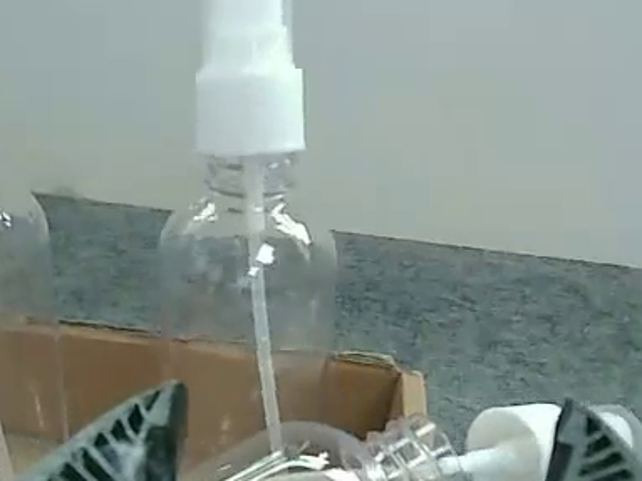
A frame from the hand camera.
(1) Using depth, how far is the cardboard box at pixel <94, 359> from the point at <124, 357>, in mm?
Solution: 9 millimetres
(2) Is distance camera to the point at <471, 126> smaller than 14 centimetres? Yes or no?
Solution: No
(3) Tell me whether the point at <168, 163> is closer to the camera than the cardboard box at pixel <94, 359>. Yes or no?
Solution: No
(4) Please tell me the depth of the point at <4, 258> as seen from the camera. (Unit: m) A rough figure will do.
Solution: 0.17 metres
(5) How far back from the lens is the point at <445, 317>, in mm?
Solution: 311 millimetres
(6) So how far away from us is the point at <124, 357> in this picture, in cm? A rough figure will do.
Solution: 21 centimetres
